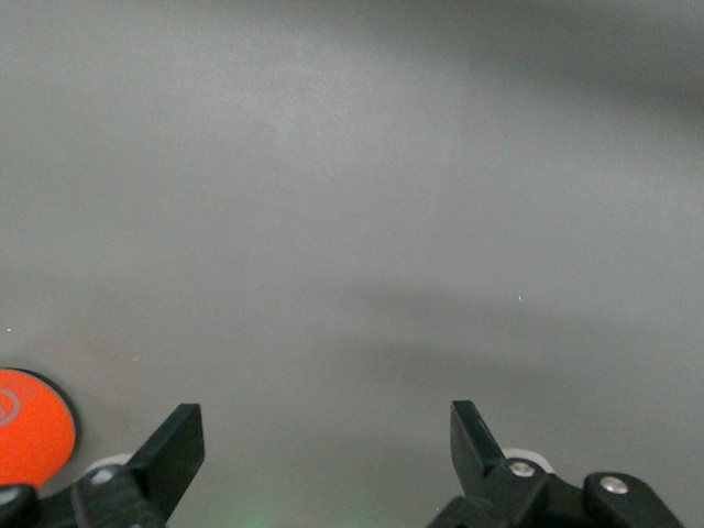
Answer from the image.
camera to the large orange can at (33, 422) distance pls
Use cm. Around 56.2 centimetres
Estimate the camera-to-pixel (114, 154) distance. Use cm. Around 55.2 centimetres
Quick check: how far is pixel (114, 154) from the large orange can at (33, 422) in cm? Around 37.2 centimetres
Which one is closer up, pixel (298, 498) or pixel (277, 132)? Pixel (277, 132)
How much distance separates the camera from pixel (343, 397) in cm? Around 61.6 centimetres
